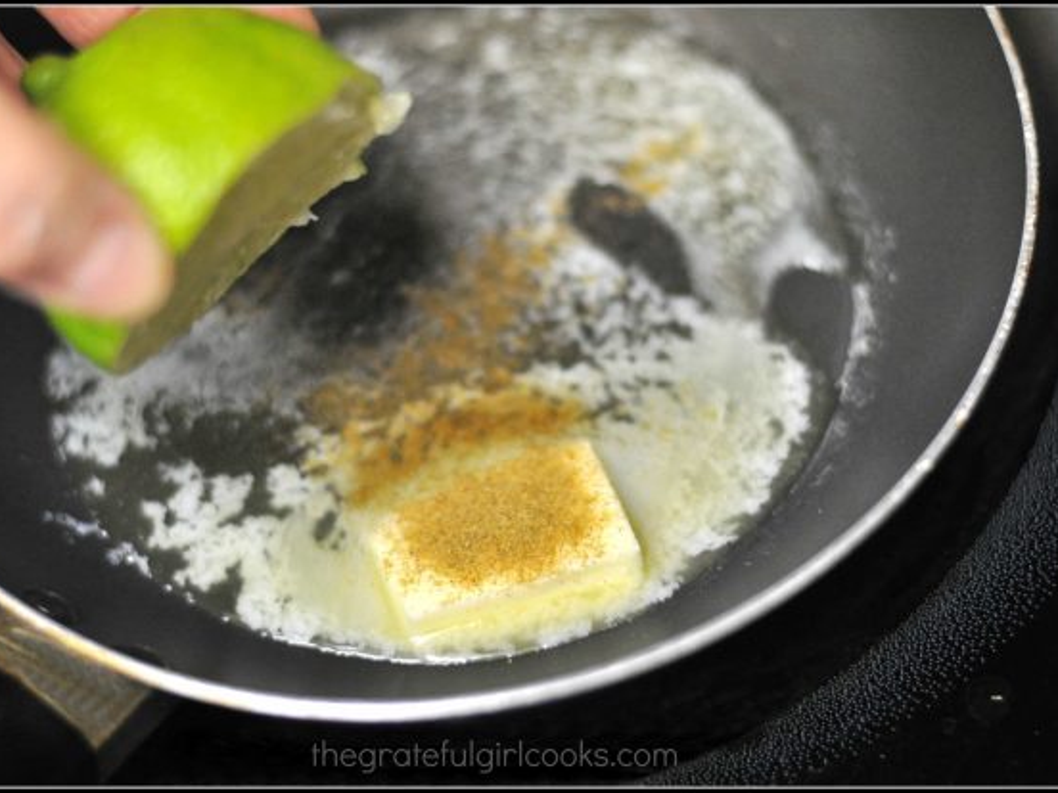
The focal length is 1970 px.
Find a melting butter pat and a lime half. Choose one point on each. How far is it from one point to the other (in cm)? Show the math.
Melting butter pat: pixel (508, 550), depth ≈ 29.5 cm
Lime half: pixel (209, 146), depth ≈ 24.8 cm
Gap across the image ≈ 6.6 cm
Depth gap = 29.5 - 24.8 = 4.7 cm
Straight-line distance = sqrt(gap across the image^2 + depth gap^2) = sqrt(6.6^2 + 4.7^2) = 8.1 cm
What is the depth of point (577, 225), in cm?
34.5
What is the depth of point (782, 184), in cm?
34.3
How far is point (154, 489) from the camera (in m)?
0.319
